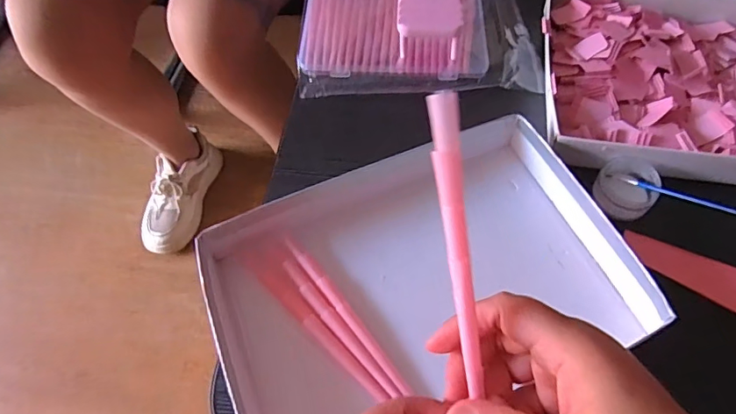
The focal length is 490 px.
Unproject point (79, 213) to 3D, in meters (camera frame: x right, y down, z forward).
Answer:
(-0.598, 0.011, 1.107)

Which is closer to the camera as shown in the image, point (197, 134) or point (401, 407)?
point (401, 407)

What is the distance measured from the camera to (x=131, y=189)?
1.124 m

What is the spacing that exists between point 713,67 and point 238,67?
21.84 inches

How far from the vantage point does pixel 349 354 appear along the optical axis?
1.194 feet

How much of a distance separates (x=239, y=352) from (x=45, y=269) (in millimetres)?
855

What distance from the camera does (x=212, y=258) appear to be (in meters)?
0.411

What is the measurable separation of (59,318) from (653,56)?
1050 mm

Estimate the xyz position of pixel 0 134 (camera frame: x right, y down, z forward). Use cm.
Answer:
(-85.2, -17.3, 124.9)

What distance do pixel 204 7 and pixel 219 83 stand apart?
0.091m

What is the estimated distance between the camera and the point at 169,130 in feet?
2.948

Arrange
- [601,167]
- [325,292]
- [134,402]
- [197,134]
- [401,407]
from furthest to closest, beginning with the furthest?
[197,134] → [134,402] → [601,167] → [325,292] → [401,407]

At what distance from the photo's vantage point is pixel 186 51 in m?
0.620

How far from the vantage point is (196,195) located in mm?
1044

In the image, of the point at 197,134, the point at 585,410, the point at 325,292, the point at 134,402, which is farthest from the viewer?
the point at 197,134

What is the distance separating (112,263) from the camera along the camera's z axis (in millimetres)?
1033

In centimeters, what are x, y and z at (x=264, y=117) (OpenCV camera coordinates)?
(-13.9, -12.5, 69.5)

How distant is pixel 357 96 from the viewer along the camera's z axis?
1.610ft

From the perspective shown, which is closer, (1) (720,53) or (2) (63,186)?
(1) (720,53)

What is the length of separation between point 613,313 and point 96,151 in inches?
45.77

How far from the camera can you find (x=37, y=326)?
969 millimetres

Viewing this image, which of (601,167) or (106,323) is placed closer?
(601,167)

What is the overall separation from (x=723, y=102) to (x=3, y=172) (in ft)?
4.425
